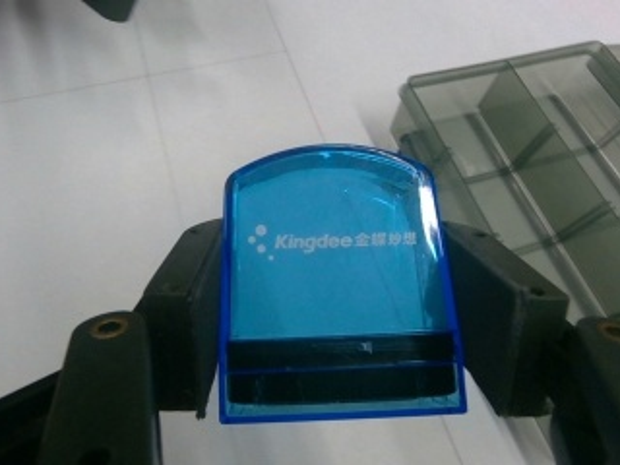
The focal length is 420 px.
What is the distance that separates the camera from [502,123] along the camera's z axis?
253mm

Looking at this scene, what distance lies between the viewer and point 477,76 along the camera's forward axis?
0.791 ft

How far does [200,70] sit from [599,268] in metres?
0.253

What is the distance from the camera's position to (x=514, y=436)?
19.3 cm

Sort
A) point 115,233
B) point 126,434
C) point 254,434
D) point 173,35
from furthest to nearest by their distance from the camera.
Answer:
point 173,35, point 115,233, point 254,434, point 126,434

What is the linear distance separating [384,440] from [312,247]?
14.3 centimetres

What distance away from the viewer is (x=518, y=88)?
0.234 meters

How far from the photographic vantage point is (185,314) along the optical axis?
0.216 feet

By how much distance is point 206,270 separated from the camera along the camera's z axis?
0.242 ft

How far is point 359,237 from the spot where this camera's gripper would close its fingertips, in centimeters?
3.1

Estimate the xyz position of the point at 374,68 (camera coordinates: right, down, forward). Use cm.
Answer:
(4.3, -11.0, 28.3)

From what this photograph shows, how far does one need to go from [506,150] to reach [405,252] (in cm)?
20.6

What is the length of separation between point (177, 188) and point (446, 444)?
18.4 centimetres

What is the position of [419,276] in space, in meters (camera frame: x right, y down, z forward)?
(0.020, 0.008, 0.080)

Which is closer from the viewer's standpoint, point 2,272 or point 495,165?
point 2,272

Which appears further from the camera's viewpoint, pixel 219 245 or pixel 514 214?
pixel 514 214

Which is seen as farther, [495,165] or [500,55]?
[500,55]

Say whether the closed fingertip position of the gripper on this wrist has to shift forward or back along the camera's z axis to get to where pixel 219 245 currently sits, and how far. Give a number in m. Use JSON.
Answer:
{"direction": "back", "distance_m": 0.029}

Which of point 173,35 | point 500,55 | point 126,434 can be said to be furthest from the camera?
point 500,55

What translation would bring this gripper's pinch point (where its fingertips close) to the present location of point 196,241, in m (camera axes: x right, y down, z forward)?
(-0.027, -0.005, -0.028)

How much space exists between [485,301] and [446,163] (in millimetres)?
142

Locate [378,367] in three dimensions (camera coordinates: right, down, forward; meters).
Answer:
(0.012, 0.024, 0.074)

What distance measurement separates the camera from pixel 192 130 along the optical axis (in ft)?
0.814

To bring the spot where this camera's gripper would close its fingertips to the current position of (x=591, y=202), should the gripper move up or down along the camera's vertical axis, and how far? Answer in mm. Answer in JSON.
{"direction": "up", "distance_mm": 21}

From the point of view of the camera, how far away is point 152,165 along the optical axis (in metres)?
0.235

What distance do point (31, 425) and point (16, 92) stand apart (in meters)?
0.259

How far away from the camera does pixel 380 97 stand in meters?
0.273
